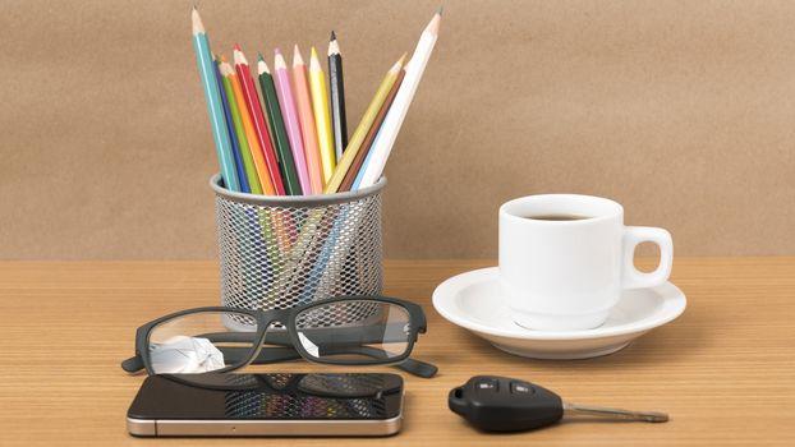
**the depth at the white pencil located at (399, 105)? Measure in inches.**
31.7 inches

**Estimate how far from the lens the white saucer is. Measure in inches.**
29.4 inches

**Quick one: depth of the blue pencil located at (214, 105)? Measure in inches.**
31.6 inches

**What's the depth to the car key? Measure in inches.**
27.1 inches

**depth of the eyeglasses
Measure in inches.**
30.9 inches

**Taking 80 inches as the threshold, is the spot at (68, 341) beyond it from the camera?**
No

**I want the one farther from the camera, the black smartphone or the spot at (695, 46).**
The spot at (695, 46)

